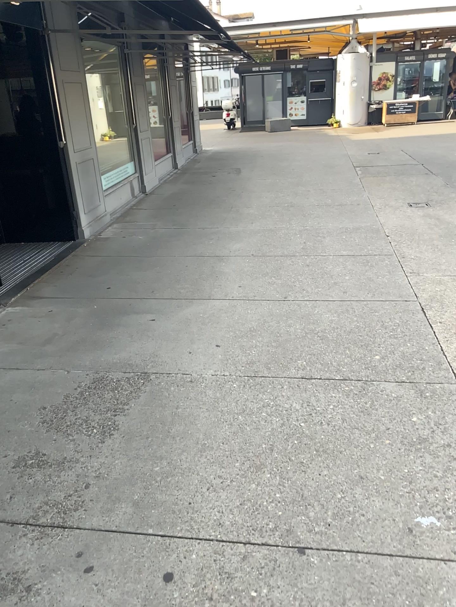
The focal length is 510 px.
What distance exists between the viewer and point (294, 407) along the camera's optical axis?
251 centimetres

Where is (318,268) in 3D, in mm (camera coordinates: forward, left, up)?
(4402, -795, 252)

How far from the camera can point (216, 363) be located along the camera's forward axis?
117 inches

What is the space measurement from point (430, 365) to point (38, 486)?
6.80 ft

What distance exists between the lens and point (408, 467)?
2.06m

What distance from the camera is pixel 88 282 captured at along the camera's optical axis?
4418mm

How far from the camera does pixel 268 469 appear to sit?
2107 millimetres

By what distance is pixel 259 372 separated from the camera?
2.85 metres

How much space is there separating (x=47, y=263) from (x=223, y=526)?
3774mm

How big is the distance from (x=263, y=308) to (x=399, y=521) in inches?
79.9

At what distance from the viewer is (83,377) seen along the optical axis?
9.53 feet

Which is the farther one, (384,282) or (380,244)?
(380,244)

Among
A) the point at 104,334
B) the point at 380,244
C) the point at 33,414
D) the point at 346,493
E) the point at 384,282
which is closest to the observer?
the point at 346,493

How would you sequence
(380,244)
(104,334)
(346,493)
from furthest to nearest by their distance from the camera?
(380,244) > (104,334) > (346,493)

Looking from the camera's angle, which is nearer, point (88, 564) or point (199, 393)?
point (88, 564)

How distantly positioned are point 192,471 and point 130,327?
1.57 m

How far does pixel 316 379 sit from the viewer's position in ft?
8.98

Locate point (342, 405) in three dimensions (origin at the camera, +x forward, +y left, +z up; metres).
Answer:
(2.49, -0.57, -0.54)

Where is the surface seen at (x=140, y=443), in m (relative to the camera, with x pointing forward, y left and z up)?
(2.31, 0.40, -0.67)

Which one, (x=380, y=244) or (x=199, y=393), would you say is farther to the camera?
(x=380, y=244)

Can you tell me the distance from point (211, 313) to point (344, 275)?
4.12 feet

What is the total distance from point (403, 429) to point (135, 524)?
1236 mm

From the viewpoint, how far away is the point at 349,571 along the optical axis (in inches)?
64.4
